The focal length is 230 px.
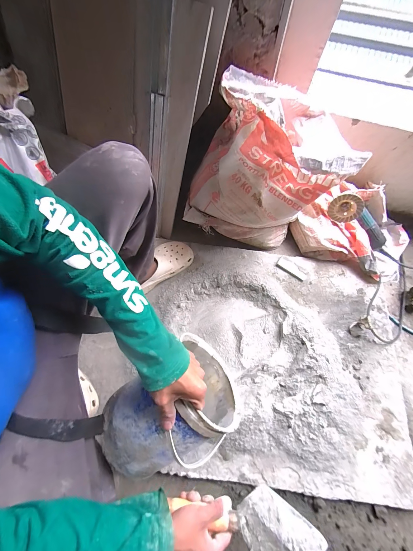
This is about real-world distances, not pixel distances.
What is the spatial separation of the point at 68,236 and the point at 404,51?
87.82 inches

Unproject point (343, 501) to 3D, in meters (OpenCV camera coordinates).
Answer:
(0.337, 0.555, 0.566)

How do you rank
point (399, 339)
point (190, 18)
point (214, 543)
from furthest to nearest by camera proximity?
point (399, 339)
point (190, 18)
point (214, 543)

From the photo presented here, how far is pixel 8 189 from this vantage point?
0.22 metres

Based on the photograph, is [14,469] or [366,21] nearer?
[14,469]

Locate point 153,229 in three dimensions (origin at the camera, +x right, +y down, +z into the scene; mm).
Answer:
(-106, -93, 460)

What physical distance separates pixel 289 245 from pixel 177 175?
45.8 centimetres

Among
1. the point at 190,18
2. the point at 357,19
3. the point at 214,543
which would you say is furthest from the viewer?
the point at 357,19

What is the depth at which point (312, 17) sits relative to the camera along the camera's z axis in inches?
20.33

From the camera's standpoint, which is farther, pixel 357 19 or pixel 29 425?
pixel 357 19

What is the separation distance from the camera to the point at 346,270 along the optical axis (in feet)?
2.57

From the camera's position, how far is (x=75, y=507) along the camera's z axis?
337mm

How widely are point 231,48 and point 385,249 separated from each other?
2.524 feet

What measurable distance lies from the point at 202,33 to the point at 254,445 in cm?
94.9

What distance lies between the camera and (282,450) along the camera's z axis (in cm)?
58.1

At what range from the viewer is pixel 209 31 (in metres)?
0.48

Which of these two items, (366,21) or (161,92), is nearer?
(161,92)

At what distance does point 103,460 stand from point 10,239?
16.52 inches

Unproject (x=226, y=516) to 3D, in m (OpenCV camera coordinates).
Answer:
(0.034, 0.407, 0.390)

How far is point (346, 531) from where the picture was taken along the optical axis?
0.54 m

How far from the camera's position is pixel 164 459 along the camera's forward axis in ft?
1.23

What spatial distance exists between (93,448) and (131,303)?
28.1 centimetres

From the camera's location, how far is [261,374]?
25.17 inches
